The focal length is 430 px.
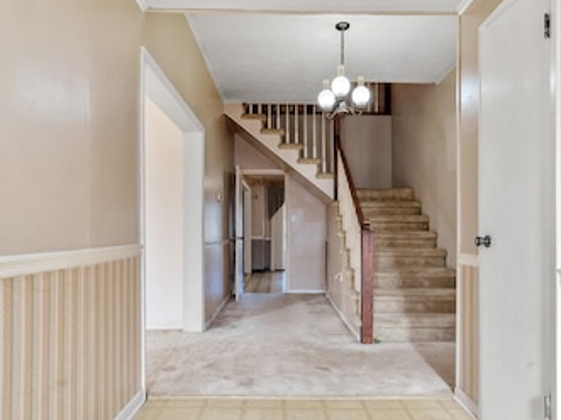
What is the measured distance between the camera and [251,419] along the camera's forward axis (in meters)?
2.16

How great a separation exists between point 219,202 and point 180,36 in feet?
7.76

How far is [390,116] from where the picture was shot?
23.0 feet

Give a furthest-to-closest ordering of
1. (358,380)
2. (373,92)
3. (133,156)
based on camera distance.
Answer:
1. (373,92)
2. (358,380)
3. (133,156)

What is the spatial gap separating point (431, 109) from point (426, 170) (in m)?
0.73

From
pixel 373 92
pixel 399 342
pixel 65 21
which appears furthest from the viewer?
pixel 373 92

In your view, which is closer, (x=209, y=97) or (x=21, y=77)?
(x=21, y=77)

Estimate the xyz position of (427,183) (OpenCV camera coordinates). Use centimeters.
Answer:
(183, -31, 530)

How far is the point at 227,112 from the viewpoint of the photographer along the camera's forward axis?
5612 mm

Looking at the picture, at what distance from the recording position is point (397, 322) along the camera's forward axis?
3724 millimetres

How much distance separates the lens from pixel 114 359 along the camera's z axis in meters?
2.04

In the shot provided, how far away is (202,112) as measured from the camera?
13.6 ft

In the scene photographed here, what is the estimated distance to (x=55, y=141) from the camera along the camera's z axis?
1.50 metres

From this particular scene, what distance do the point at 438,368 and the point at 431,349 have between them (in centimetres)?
48

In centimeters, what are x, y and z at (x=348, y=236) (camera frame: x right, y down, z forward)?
(73, 29, 458)

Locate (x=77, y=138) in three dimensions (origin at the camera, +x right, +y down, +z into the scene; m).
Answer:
(-0.75, -0.26, 1.66)

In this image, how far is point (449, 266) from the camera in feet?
14.9

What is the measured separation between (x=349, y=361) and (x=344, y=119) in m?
4.76

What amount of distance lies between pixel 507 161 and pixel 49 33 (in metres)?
1.81

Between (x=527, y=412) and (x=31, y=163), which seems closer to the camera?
(x=31, y=163)

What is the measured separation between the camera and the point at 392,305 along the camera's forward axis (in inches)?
154

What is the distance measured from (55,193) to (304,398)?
172 cm

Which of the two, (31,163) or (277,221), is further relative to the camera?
(277,221)
